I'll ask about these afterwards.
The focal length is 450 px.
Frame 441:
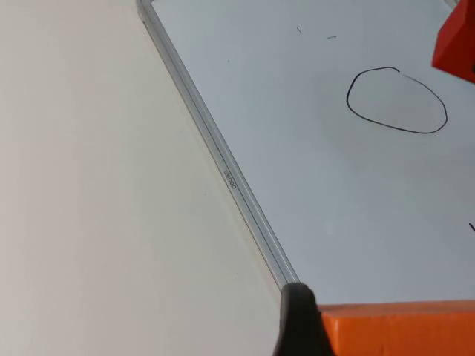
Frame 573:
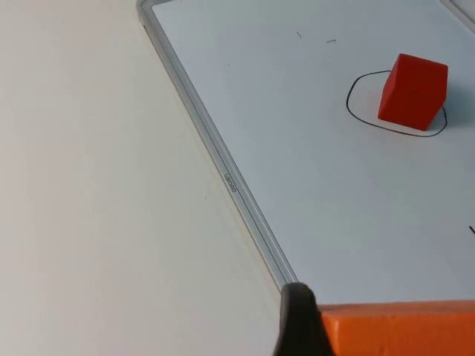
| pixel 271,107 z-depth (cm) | 49 |
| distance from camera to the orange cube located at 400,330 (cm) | 9 |
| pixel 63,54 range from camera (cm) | 52 |
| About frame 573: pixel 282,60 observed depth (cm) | 53 |
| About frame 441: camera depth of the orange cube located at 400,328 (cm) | 9 |
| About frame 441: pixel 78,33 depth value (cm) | 53 |
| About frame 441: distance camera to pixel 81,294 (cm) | 37 |
